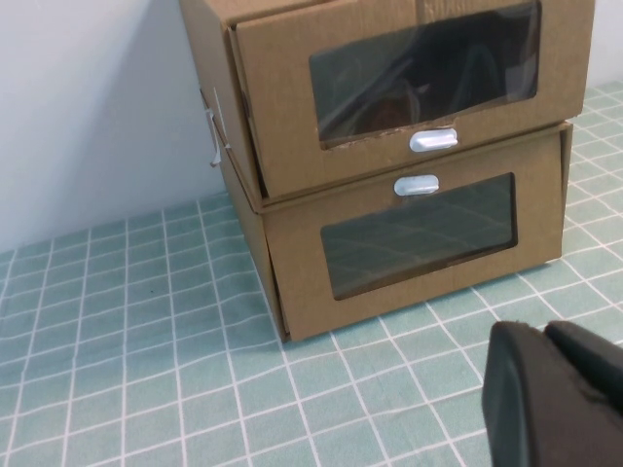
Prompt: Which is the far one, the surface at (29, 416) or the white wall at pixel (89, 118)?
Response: white wall at pixel (89, 118)

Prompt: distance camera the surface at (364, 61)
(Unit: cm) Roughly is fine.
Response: 41

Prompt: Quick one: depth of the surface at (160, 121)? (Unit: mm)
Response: 719

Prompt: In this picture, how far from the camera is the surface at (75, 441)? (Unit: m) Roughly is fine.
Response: 0.47

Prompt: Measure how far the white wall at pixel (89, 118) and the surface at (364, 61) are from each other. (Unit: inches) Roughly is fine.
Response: 16

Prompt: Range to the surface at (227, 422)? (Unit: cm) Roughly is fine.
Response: 47

